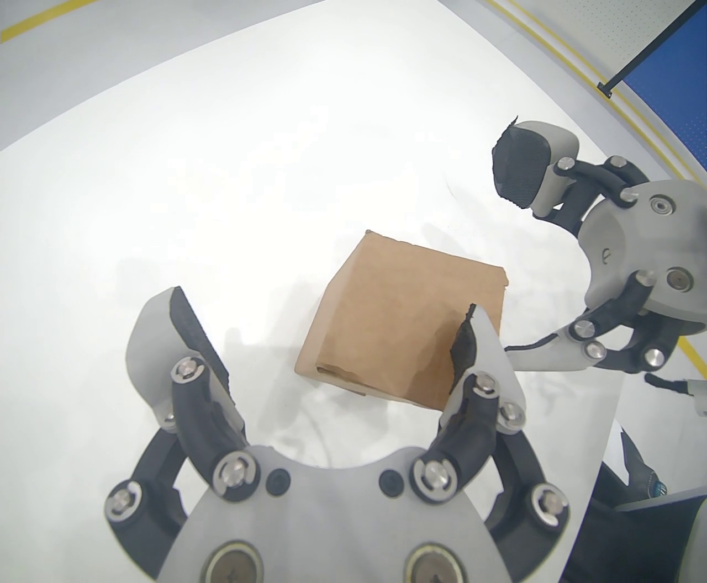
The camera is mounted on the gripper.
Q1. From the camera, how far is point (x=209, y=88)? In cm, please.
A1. 24.2 centimeters

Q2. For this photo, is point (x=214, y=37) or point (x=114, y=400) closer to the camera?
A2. point (x=114, y=400)

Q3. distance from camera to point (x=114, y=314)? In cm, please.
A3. 17.5 centimeters

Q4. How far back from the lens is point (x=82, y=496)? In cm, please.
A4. 14.4 centimeters

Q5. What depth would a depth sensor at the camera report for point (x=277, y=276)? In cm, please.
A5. 21.2 centimeters

